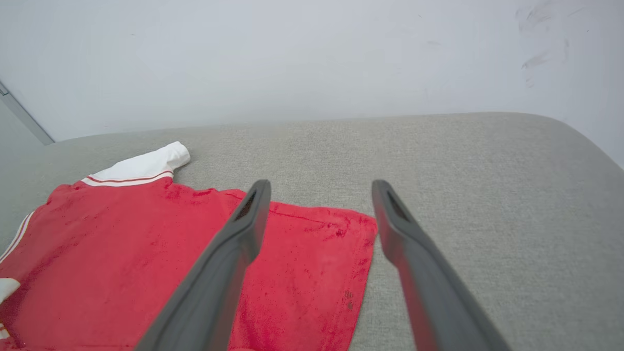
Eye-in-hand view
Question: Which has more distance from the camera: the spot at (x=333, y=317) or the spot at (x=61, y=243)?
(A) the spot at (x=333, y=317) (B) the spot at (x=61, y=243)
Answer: (B)

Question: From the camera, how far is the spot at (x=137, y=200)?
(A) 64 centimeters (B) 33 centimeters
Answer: (B)

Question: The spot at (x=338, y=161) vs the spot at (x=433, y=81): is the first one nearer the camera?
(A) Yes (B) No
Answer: (A)

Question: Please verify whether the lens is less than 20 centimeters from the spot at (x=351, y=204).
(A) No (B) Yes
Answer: (A)

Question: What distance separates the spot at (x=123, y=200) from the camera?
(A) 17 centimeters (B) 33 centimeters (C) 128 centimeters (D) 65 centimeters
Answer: (B)

